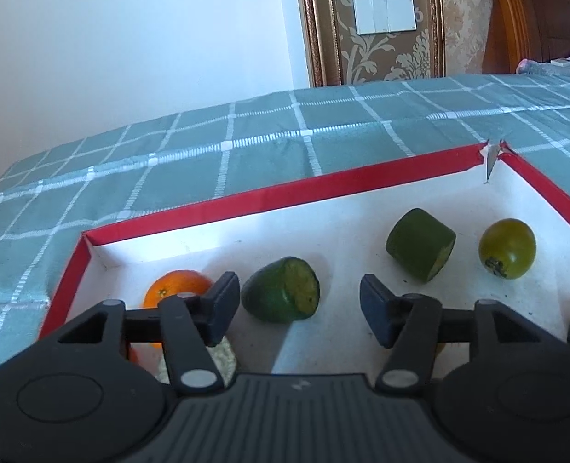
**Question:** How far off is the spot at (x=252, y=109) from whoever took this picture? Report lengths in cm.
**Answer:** The estimated depth of the spot at (x=252, y=109) from the camera is 46.4 cm.

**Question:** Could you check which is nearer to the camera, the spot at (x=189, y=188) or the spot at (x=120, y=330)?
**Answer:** For the spot at (x=189, y=188) versus the spot at (x=120, y=330), closer to the camera is the spot at (x=120, y=330).

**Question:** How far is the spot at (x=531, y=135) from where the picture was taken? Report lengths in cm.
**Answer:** The distance between the camera and the spot at (x=531, y=135) comes out to 30.2 cm.

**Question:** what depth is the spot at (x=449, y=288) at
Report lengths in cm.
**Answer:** In this image, the depth of the spot at (x=449, y=288) is roughly 17.6 cm.

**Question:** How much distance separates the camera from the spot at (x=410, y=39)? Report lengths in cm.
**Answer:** From the viewpoint of this photo, the spot at (x=410, y=39) is 71.5 cm away.

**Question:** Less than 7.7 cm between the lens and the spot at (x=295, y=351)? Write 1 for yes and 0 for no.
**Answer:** 0

